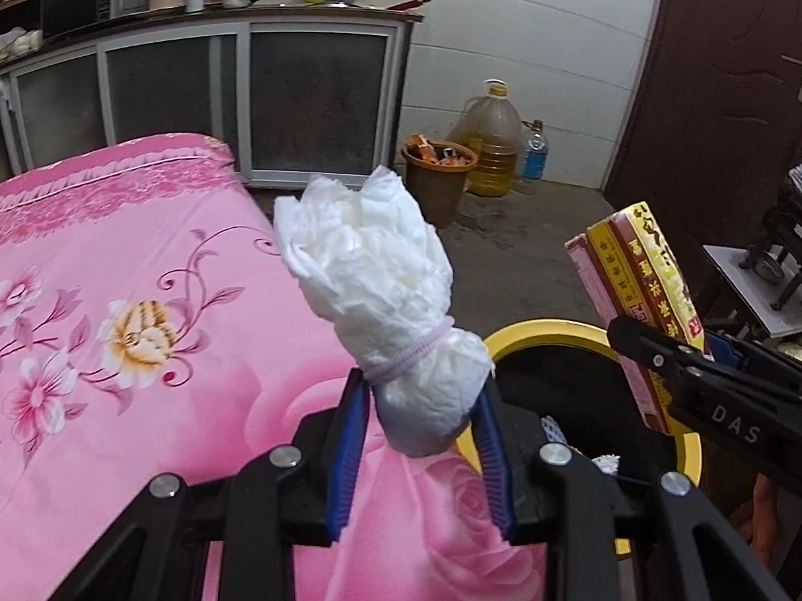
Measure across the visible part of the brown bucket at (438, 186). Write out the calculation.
Physical size ≈ 21.9 cm
Opposite edges: (406, 167), (462, 192)
Size in the image = √((462 − 406)² + (192 − 167)²) = 61 px
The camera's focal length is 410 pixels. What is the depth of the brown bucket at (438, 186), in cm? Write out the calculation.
Depth = focal length × physical size ÷ size in the image = 410 × 21.9 ÷ 61 = 147.2 cm
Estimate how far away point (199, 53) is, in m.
1.012
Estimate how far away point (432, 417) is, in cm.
10.1
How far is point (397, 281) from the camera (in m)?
0.106
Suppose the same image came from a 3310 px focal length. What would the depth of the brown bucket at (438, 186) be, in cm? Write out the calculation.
Depth = focal length × physical size ÷ size in the image = 3310 × 21.9 ÷ 61 = 1188.3 cm
